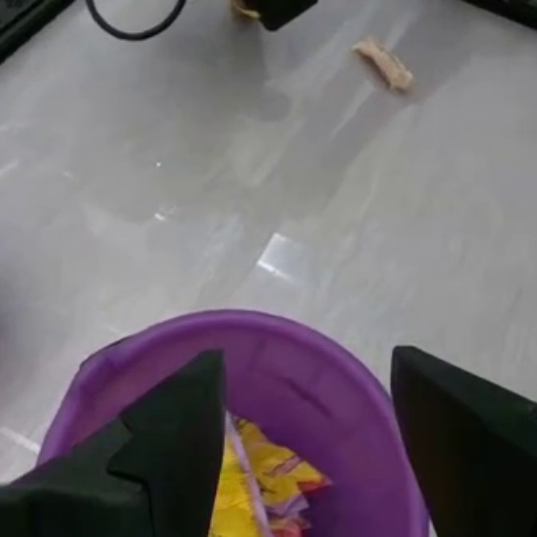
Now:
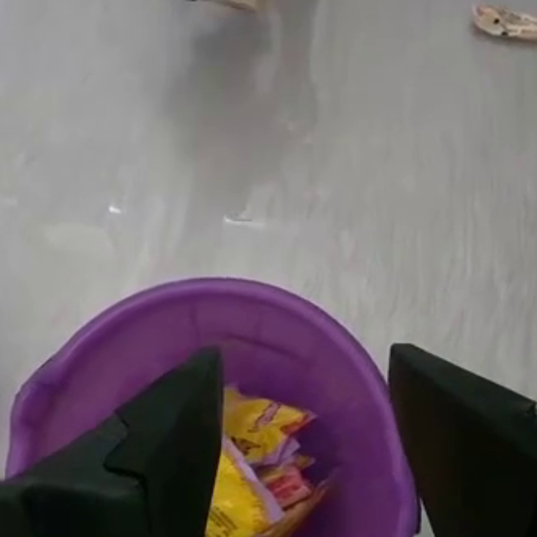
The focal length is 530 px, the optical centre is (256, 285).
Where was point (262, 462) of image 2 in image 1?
[271, 509]
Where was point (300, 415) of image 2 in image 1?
[318, 477]
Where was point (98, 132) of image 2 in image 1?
[204, 149]
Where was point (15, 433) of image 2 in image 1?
[71, 396]
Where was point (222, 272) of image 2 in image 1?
[275, 315]
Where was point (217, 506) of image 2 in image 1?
[219, 535]
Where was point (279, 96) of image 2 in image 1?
[377, 174]
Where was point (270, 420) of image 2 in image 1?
[289, 471]
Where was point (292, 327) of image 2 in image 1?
[344, 392]
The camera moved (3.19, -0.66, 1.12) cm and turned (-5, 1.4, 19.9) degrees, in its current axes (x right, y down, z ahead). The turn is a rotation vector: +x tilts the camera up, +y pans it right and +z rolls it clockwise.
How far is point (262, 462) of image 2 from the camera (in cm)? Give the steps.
In image 1: (271, 509)
Lens distortion: small
Corrected for the turn = (271, 509) rotated by (5, -1.4, -19.9) degrees = (323, 441)
Disparity in x = 323 − 262 = 61 px
Pixels from centre = 323 − 256 = 67 px
Depth = (focal length × move right − pixels from centre × move ahead) / disparity = (530 × 3.19 − 67 × 1.12) / 61 = (1690.7 − 75.04) / 61 = 1615.66 / 61 = 26.5 cm
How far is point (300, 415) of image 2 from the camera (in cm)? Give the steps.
In image 1: (318, 477)
Lens distortion: small
Corrected for the turn = (318, 477) rotated by (5, -1.4, -19.9) degrees = (356, 397)
Disparity in x = 356 − 300 = 56 px
Pixels from centre = 356 − 256 = 100 px
Depth = (focal length × move right − pixels from centre × move ahead) / disparity = (530 × 3.19 − 100 × 1.12) / 56 = (1690.7 − 112) / 56 = 1578.7 / 56 = 28.2 cm
